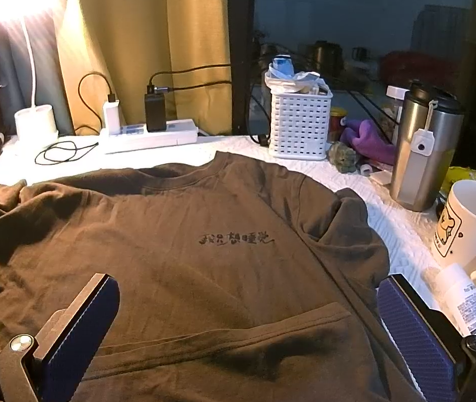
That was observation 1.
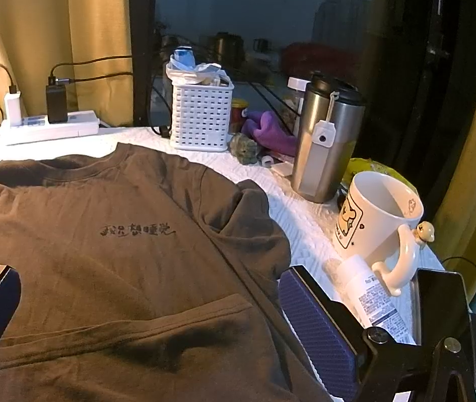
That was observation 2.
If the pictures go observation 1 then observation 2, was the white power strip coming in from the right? Yes
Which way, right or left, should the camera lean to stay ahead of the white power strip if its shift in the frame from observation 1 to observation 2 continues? Left
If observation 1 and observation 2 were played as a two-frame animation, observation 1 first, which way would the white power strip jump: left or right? Left
